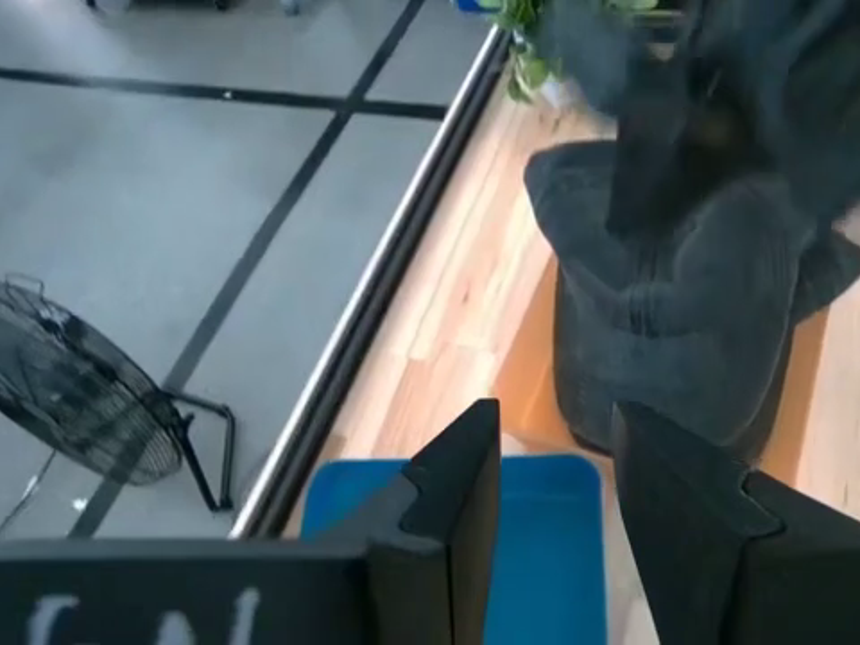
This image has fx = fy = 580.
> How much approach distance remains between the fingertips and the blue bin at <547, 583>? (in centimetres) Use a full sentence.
The remaining forward travel before the fingers are even with the blue bin at <547, 583> is 20.3 cm.
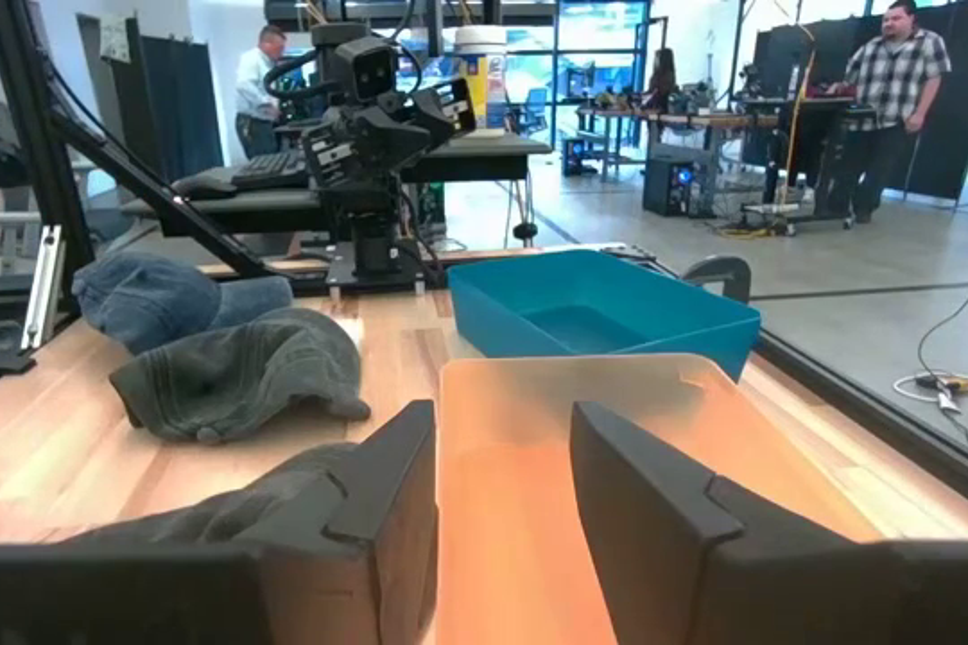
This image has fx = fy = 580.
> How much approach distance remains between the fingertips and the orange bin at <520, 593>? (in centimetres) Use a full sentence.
The remaining forward travel before the fingers are even with the orange bin at <520, 593> is 13.3 cm.
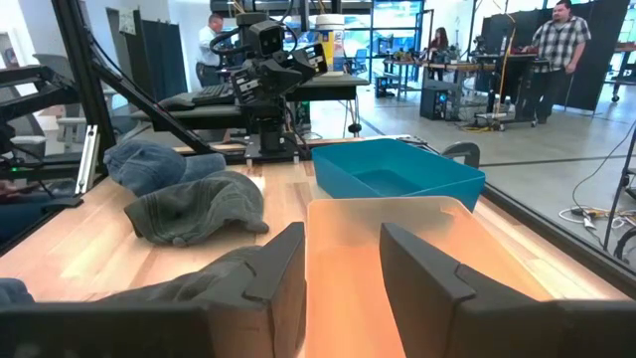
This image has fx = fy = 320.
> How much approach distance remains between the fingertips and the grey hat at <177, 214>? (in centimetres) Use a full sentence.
The remaining forward travel before the fingers are even with the grey hat at <177, 214> is 32.1 cm.
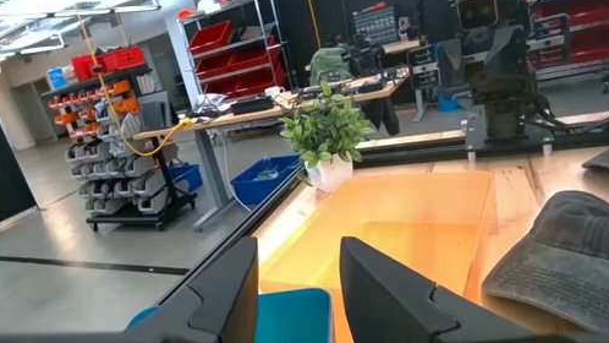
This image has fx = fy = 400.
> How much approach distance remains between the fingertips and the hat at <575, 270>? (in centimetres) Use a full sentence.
The remaining forward travel before the fingers are even with the hat at <575, 270> is 18.8 cm.
